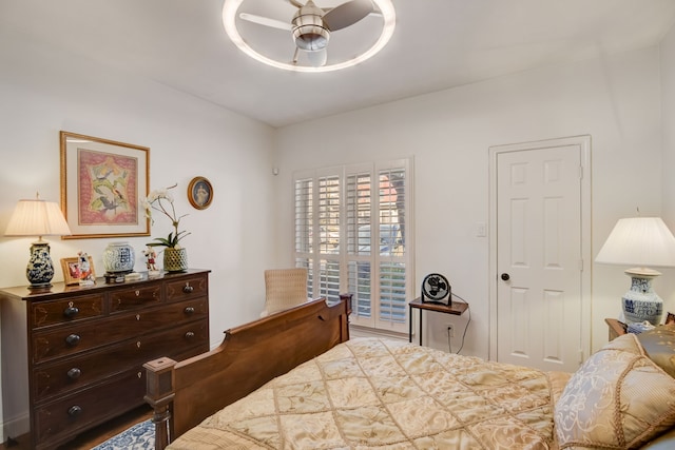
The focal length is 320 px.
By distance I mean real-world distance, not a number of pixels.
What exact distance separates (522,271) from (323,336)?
185cm

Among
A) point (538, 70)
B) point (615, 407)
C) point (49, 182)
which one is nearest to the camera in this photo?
point (615, 407)

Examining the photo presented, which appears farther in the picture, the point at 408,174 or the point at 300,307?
the point at 408,174

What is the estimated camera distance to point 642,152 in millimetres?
2361

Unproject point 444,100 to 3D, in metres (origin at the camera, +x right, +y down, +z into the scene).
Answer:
(1.04, -1.21, 3.11)

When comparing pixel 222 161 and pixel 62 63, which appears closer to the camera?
pixel 62 63

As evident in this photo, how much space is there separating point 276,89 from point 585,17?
93.7 inches

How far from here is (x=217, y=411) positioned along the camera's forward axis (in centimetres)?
139

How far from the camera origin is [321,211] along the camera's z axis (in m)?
3.84

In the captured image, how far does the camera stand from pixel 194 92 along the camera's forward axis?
10.3 feet

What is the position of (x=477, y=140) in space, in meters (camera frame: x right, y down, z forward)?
(1.29, -0.78, 2.96)

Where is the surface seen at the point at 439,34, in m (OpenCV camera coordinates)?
(0.70, -1.30, 2.19)

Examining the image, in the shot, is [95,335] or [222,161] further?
[222,161]

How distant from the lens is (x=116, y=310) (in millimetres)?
2172

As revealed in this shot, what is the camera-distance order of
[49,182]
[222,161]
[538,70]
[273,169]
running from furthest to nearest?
1. [273,169]
2. [222,161]
3. [538,70]
4. [49,182]

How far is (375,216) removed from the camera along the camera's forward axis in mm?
3461

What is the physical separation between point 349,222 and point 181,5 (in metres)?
2.38

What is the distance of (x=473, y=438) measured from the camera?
43.3 inches

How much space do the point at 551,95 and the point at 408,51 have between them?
129 cm

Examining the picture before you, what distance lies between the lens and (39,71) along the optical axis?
2.23m

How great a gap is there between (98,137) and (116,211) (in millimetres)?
593

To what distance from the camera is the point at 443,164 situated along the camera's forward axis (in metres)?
3.13

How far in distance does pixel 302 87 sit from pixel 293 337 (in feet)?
7.46
